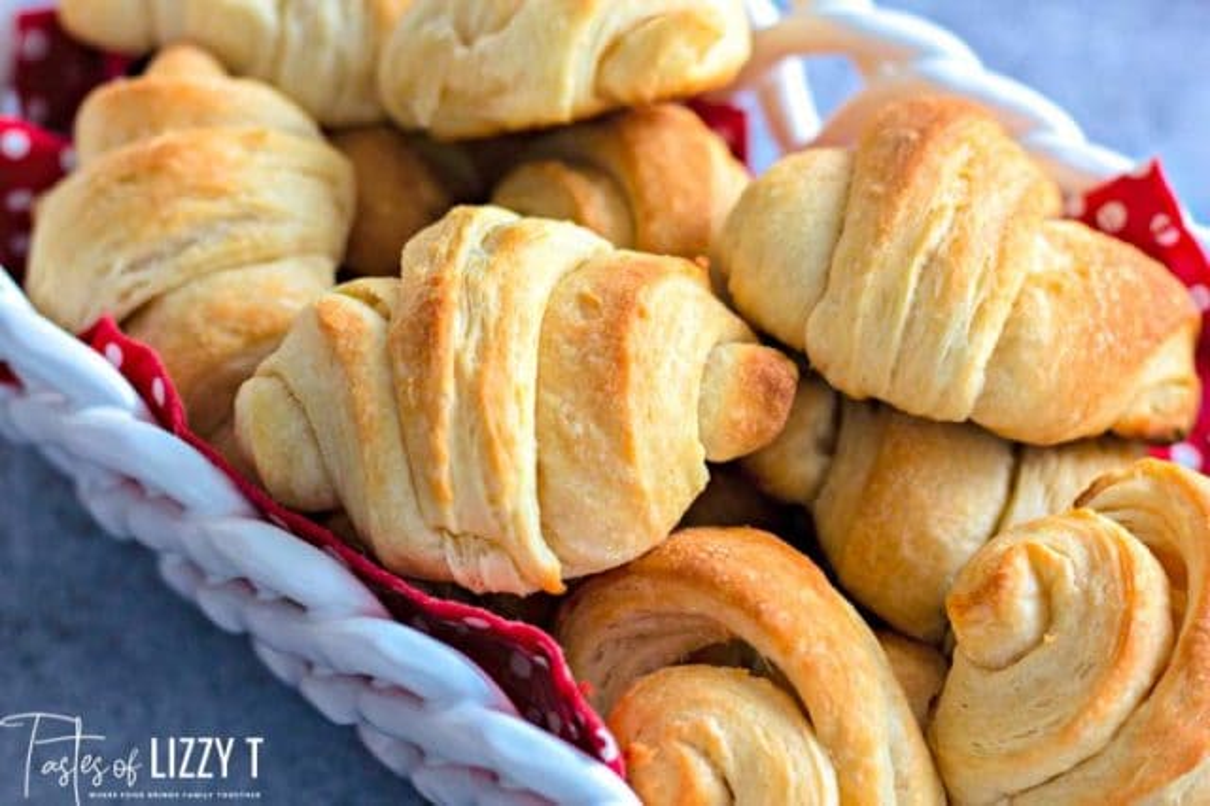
Checking: how far is the golden brown crescent roll located at (513,403) from my camera right now? (Unit: m) 0.424m
What's the depth to the surface at (802,296)? (Unit: m) 0.457m
Tell me how far into the scene the surface at (838,364) sits, measured from the camera. (Unit: m) 0.453m
How far is the surface at (227,305) from where the picture was taken? (Unit: m) 0.473m
Along the viewing direction, how far away is the surface at (989,683)? (Unit: m) 0.427m
